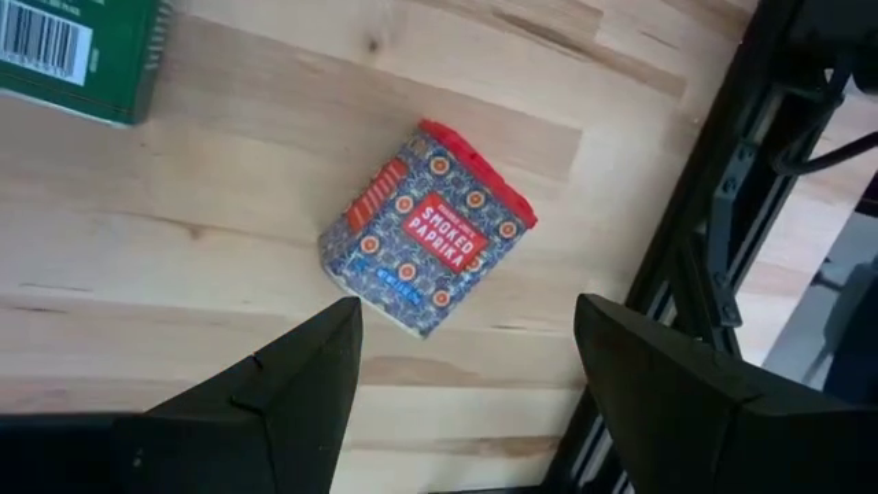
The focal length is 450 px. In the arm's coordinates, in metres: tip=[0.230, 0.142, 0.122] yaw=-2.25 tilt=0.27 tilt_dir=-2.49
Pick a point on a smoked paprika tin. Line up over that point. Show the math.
Smoked paprika tin: at (427, 243)
Going straight down, the gripper lands at: (406, 202)
Gap right in the image ~ 0.008 m
Gap up in the image ~ -0.019 m
Image right, in the arm's axes = (cos(yaw), sin(yaw)) = (cos(-2.25), sin(-2.25)) = (-0.628, -0.778)
Image up, in the arm's axes = (-sin(yaw), cos(yaw)) = (0.778, -0.628)
Move = gap right * image right + gap up * image up = 0.008 * (-0.628, -0.778) + (-0.019) * (0.778, -0.628) = (-0.020, 0.006) m
Goal = tip + move = (0.230, 0.142) + (-0.020, 0.006) = (0.210, 0.148) m
Distance to move = sqrt((-0.020)**2 + 0.006**2) = 0.021 m
Already lined up (within 0.02 m)? 0.021 >= 0.02, so no
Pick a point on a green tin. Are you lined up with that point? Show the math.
Green tin: at (76, 48)
Going straight down, the gripper lands at: (406, 202)
Gap right in the image ~ -0.108 m
Gap up in the image ~ 0.061 m
Image right, in the arm's axes = (cos(yaw), sin(yaw)) = (cos(-2.25), sin(-2.25)) = (-0.628, -0.778)
Image up, in the arm's axes = (-sin(yaw), cos(yaw)) = (0.778, -0.628)
Move = gap right * image right + gap up * image up = -0.108 * (-0.628, -0.778) + 0.061 * (0.778, -0.628) = (0.115, 0.046) m
Goal = tip + move = (0.230, 0.142) + (0.115, 0.046) = (0.345, 0.188) m
Distance to move = sqrt(0.115**2 + 0.046**2) = 0.124 m
Lined up (within 0.02 m)? 0.124 >= 0.02, so no
